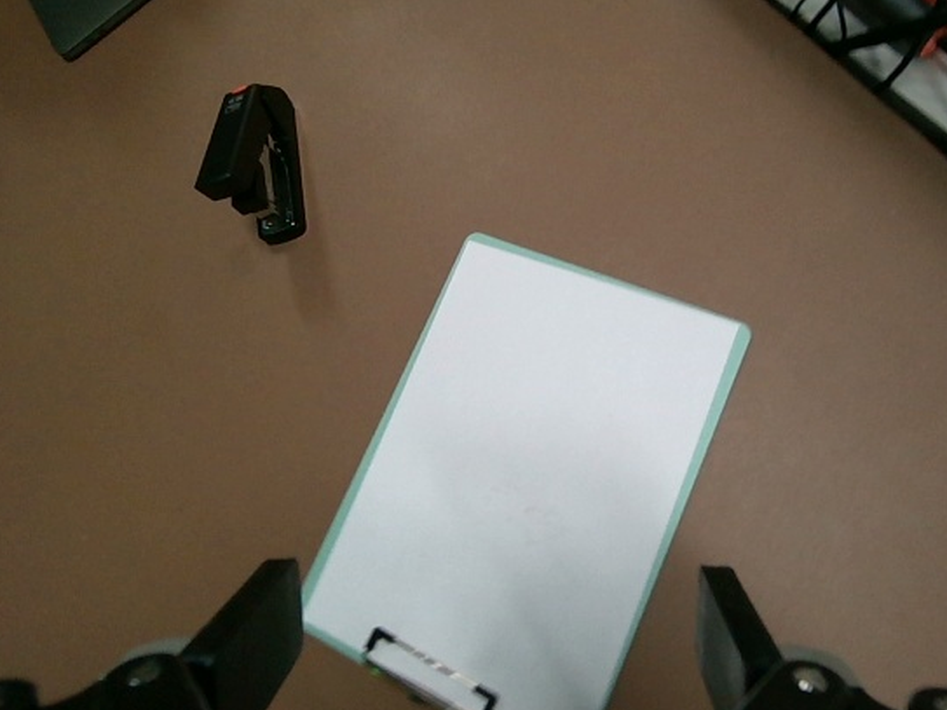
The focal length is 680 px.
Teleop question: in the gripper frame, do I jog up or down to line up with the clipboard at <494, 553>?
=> Go down.
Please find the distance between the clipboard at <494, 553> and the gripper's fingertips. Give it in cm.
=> 30.0 centimetres, roughly.
